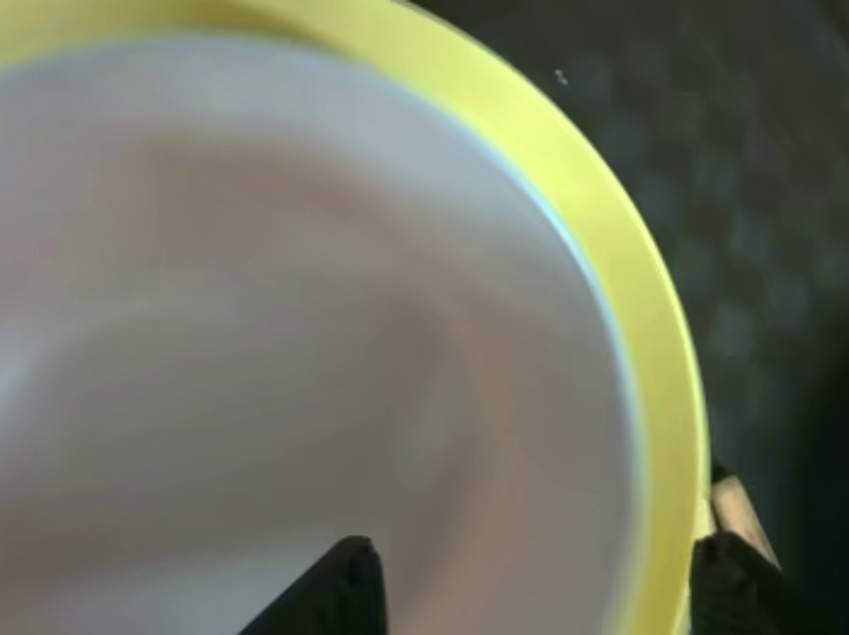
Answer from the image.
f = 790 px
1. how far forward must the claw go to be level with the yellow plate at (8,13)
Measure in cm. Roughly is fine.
roughly 8 cm
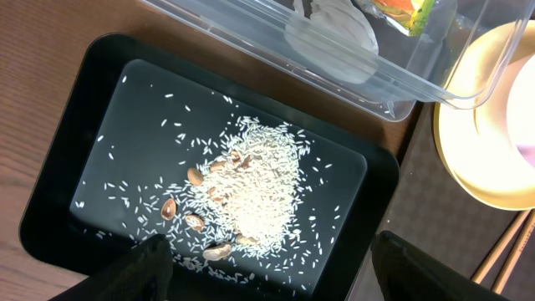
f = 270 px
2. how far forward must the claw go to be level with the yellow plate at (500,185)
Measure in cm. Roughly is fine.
roughly 17 cm
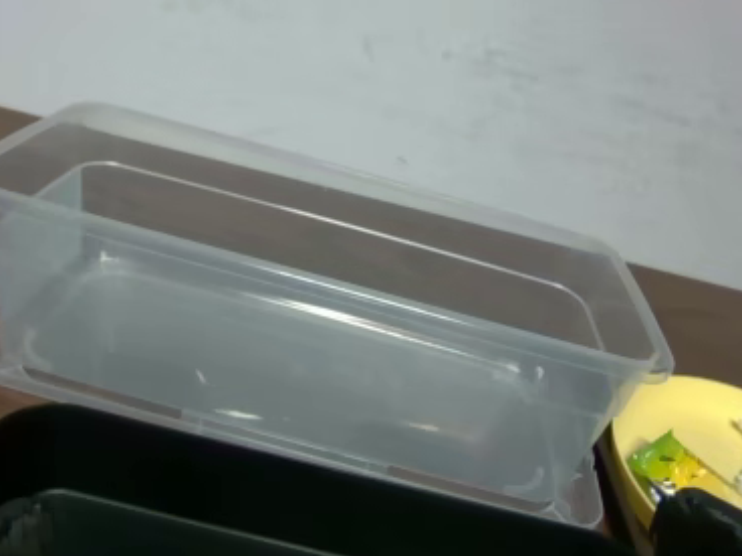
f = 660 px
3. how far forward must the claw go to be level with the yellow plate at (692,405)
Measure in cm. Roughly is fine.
roughly 27 cm
